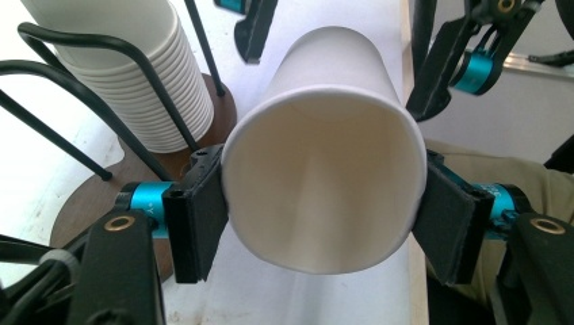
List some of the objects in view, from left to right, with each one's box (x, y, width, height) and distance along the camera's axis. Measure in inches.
1. black wire cup holder: [0, 60, 172, 120]; 5.2 in
2. black wire cup holder: [18, 23, 181, 129]; 5.7 in

